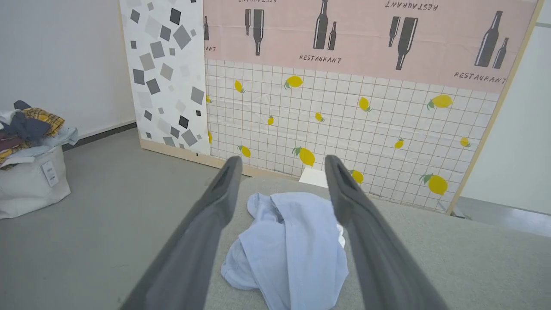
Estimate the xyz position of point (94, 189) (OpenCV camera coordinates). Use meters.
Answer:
(-0.954, 0.228, 1.078)

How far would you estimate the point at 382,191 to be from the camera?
1.01m

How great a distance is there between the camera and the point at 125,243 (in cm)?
79.5

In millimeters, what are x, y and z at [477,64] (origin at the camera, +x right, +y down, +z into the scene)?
(734, -299, 728)

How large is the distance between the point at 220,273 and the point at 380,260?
0.33 meters

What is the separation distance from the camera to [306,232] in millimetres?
315

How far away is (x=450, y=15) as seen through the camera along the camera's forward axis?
704 mm

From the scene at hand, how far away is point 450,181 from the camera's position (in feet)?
2.93

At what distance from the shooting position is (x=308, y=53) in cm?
89.3

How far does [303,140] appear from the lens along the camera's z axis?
3.455 feet

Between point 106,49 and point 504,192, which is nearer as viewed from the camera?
point 504,192

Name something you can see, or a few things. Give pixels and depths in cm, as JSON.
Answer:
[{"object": "lemon-patterned panel", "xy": [345, 116], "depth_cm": 94.3}, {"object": "garment", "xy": [292, 250], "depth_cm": 29.3}]

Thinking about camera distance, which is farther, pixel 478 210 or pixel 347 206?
pixel 478 210

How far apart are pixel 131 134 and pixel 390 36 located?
6.413 feet

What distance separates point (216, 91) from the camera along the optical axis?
3.622ft

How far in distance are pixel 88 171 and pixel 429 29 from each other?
1847 mm

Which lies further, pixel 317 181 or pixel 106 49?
pixel 106 49

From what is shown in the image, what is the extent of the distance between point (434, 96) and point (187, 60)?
1147 millimetres
